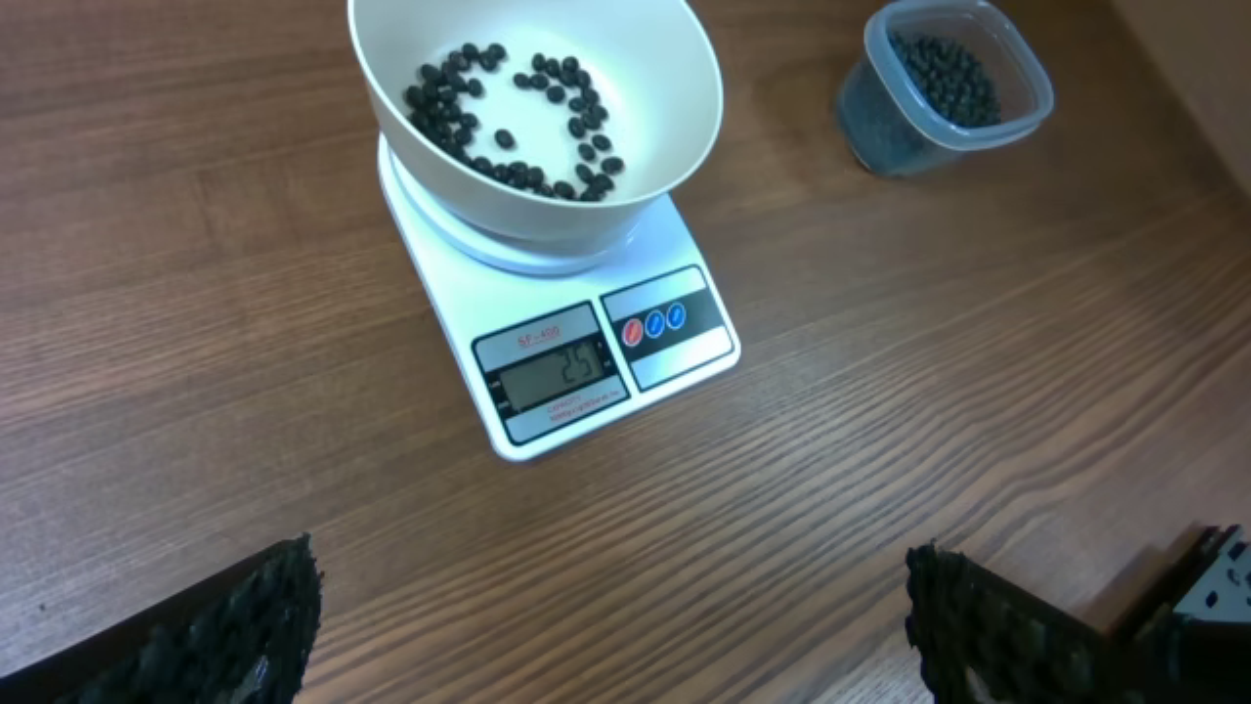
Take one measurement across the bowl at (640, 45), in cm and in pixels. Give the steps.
Actual span ≈ 15.1 cm
Opposite edges: (378, 120), (720, 120)
Span in the image = 720 - 378 = 342 px
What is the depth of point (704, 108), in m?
0.31
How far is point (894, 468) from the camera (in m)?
0.40
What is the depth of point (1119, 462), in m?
0.48
